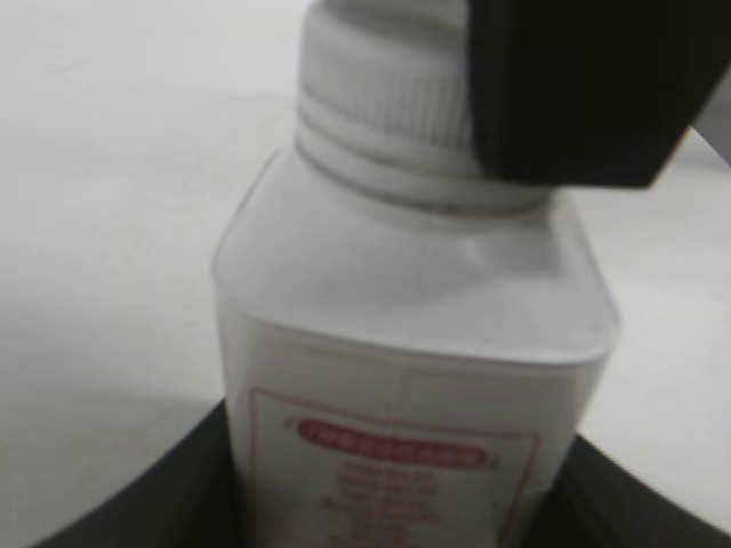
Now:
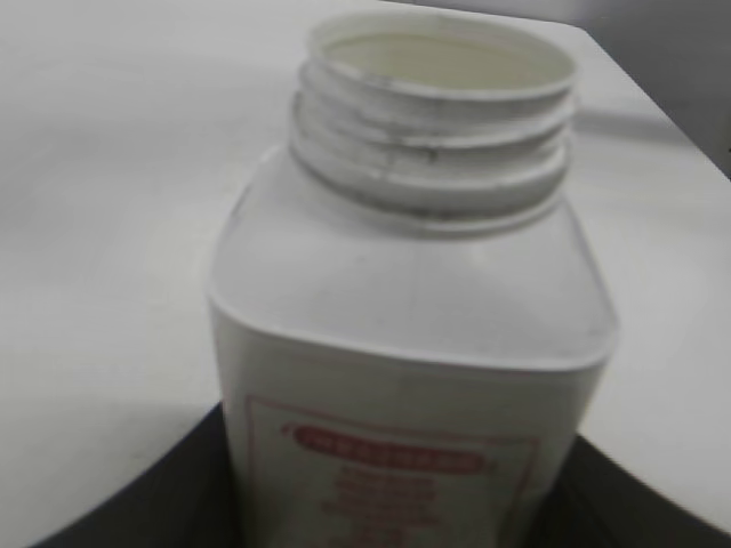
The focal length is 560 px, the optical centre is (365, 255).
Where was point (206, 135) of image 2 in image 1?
[233, 139]
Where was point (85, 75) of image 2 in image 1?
[116, 78]
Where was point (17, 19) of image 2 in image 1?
[51, 22]
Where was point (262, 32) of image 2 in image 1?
[288, 39]
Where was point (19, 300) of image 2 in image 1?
[53, 296]
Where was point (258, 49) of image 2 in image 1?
[285, 56]
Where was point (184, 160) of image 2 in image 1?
[212, 163]
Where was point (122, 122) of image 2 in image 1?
[152, 125]
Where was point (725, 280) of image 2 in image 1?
out of view
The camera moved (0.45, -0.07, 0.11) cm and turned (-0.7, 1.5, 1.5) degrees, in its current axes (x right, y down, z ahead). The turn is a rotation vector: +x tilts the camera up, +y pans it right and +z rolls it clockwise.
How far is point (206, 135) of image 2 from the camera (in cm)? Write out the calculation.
In image 1: (233, 139)
Lens distortion: small
With the camera's turn undone = (233, 139) rotated by (0.7, -1.5, -1.5) degrees = (214, 135)
Parallax in x = 214 - 206 = 8 px, too small to triangulate
Depth by eye: about 32.0 cm
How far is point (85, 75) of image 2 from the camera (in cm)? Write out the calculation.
In image 1: (116, 78)
Lens distortion: small
With the camera's turn undone = (116, 78) rotated by (0.7, -1.5, -1.5) degrees = (92, 75)
Parallax in x = 92 - 85 = 7 px, too small to triangulate
Depth by eye: about 36.9 cm
